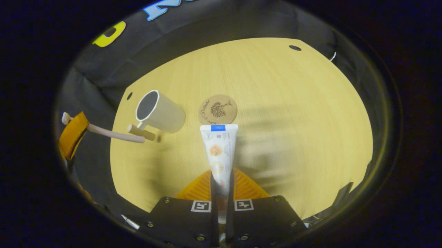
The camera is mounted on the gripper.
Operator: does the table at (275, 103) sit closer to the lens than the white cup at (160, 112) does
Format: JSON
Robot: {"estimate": false}
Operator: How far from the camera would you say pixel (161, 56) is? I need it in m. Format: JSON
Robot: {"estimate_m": 0.404}
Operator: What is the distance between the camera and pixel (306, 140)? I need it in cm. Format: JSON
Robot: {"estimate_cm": 17.5}
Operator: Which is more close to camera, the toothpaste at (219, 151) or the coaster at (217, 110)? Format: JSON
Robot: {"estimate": "toothpaste"}
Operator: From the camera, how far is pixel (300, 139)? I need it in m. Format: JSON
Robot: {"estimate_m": 0.180}
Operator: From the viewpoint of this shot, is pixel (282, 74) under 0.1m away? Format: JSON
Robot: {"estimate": false}
